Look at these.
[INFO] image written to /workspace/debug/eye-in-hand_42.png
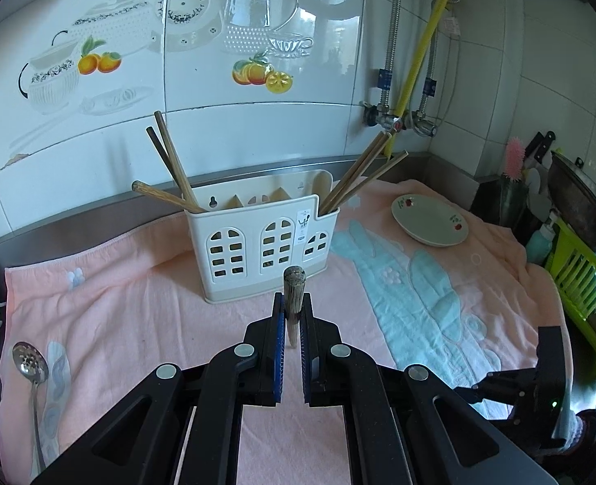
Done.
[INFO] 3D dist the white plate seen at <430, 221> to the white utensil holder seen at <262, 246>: 413 mm.
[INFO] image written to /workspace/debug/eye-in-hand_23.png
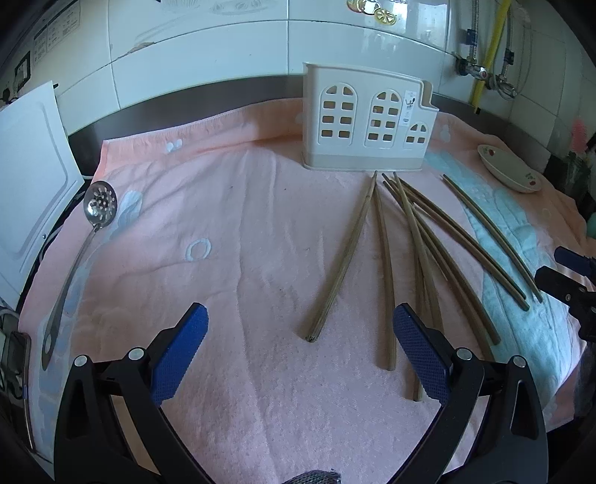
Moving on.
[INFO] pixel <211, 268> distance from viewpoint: 185 mm.
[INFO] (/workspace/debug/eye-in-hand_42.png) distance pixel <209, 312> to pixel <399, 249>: 350 mm.
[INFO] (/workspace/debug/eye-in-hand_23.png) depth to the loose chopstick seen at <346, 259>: 191 mm.
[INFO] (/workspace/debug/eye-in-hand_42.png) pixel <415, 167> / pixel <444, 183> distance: 101 mm.
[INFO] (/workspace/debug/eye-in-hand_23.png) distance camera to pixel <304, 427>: 106 mm.
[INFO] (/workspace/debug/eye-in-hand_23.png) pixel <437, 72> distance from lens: 323 mm.
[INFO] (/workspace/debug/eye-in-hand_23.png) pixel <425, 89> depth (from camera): 254 mm.
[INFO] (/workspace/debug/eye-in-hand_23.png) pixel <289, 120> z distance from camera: 346 mm.
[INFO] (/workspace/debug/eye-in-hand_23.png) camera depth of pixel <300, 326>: 154 mm.
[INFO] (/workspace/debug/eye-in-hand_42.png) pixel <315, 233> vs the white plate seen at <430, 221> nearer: Pixel <315, 233>.
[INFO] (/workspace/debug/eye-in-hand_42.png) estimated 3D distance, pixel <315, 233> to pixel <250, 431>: 250 mm.
